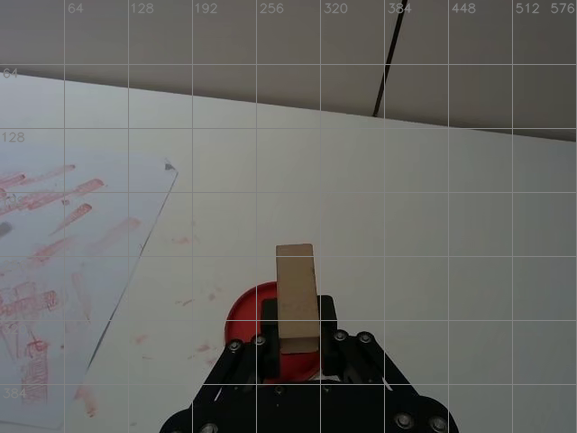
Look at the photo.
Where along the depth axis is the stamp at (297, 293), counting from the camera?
about 0.161 m
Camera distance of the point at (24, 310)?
about 0.226 m
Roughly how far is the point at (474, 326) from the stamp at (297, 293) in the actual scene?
about 0.143 m
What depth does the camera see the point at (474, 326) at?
about 0.232 m
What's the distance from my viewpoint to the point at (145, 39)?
about 0.332 m
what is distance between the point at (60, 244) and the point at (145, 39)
about 0.205 m
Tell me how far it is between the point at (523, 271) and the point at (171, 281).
about 0.254 m
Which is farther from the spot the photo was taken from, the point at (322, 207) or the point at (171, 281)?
the point at (322, 207)
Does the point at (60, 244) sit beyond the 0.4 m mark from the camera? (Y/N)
N
